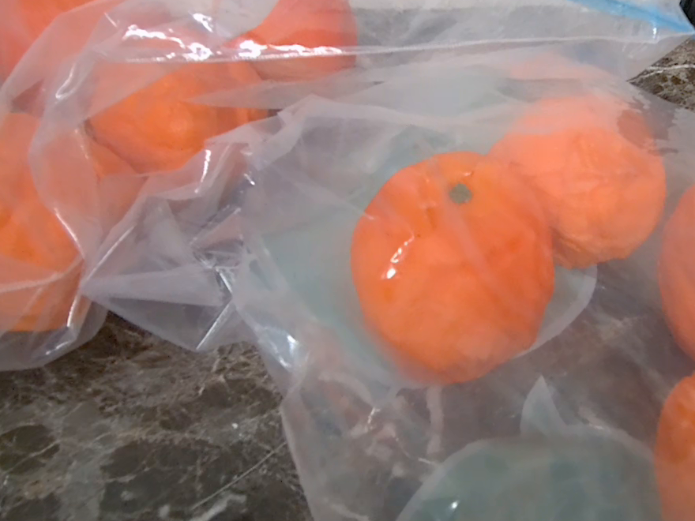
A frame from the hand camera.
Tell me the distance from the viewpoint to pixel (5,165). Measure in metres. 0.201 metres
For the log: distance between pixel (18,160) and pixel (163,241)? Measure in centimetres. 4.8 centimetres
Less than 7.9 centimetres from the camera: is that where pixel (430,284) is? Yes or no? no
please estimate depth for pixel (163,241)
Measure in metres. 0.196 metres
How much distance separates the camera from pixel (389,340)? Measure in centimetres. 16.6 centimetres
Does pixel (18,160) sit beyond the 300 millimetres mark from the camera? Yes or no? no
